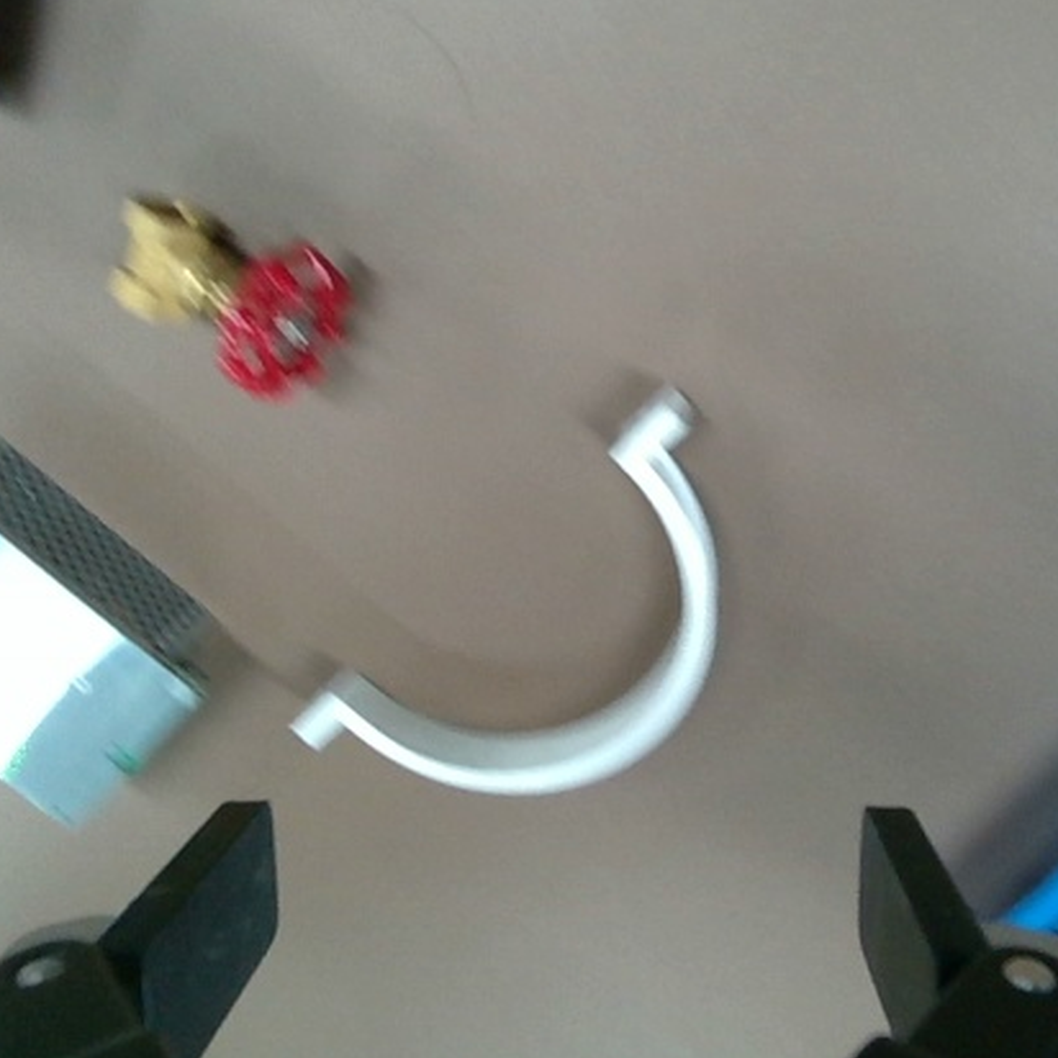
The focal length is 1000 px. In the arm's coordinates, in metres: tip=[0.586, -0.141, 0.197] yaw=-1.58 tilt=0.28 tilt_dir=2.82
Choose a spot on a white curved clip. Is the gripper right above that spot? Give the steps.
White curved clip: at (566, 756)
Going straight down, the gripper lands at: (644, 488)
Gap right in the image ~ -0.032 m
Gap up in the image ~ -0.114 m
Image right, in the arm's axes = (cos(yaw), sin(yaw)) = (cos(-1.58), sin(-1.58)) = (-0.009, -1.000)
Image up, in the arm's axes = (-sin(yaw), cos(yaw)) = (1.000, -0.009)
Move = gap right * image right + gap up * image up = -0.032 * (-0.009, -1.000) + (-0.114) * (1.000, -0.009) = (-0.114, 0.033) m
Target = tip + move = (0.586, -0.141) + (-0.114, 0.033) = (0.472, -0.108) m
Length of the move = sqrt((-0.114)**2 + 0.033**2) = 0.119 m
Lined up (within 0.02 m)? 0.119 >= 0.02, so no
